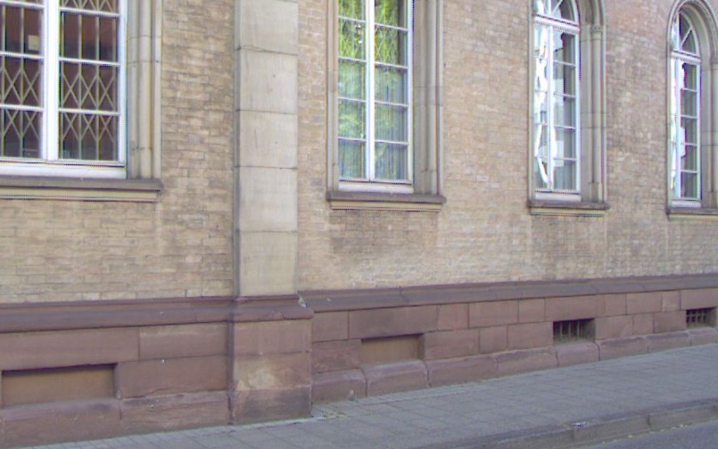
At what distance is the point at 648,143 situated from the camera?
1188 centimetres

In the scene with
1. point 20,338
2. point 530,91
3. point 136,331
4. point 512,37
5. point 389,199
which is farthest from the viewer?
point 530,91

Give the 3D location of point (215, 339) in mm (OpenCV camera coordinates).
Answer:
(-1122, 860, 6740)

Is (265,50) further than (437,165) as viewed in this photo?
No

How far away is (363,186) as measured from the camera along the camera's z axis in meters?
8.24

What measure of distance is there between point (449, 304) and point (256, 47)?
3.40 meters

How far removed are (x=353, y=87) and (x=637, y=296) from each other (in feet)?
16.5

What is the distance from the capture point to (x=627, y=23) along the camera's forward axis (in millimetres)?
11548

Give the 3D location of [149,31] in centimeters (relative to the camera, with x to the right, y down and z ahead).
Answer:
(-159, -140, 648)

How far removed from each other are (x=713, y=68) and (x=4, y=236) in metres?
10.6

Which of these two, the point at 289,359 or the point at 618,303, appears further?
the point at 618,303

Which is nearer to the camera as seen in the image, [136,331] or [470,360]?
[136,331]

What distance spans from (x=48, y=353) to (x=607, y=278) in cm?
731

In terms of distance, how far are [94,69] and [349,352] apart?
3.43m

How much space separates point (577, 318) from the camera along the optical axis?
35.7 feet

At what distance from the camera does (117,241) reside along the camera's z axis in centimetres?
635

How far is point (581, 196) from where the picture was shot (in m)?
10.8

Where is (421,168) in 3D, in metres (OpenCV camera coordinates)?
(0.60, -0.54, 8.89)

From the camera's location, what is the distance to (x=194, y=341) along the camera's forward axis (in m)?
6.62

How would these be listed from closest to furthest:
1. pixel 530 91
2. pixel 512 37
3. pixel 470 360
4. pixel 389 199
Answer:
pixel 389 199 < pixel 470 360 < pixel 512 37 < pixel 530 91

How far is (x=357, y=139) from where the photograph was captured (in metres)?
8.57

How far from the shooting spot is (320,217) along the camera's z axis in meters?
7.87

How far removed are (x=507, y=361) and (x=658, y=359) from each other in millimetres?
1951
